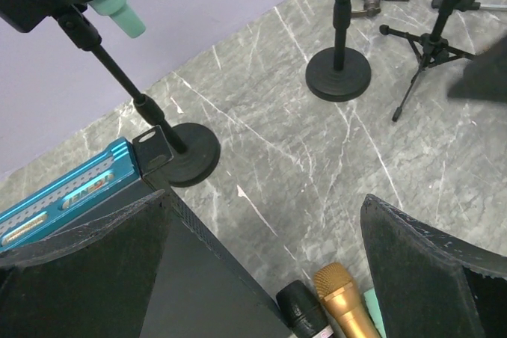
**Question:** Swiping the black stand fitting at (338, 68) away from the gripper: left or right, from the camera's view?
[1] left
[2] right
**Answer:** [2]

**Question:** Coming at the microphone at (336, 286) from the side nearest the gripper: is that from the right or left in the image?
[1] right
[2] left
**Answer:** [2]

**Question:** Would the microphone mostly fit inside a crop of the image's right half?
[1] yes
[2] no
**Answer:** [1]

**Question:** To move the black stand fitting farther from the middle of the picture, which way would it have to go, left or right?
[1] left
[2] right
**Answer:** [2]

